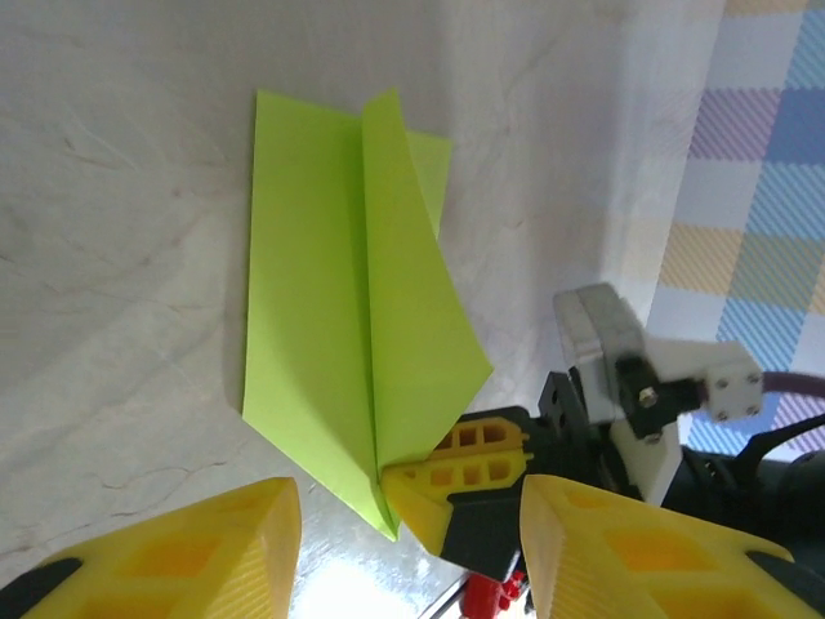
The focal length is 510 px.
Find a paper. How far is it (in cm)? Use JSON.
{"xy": [365, 357], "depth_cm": 19.8}
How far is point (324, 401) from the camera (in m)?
0.185
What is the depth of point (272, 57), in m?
0.135
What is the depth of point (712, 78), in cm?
66.4
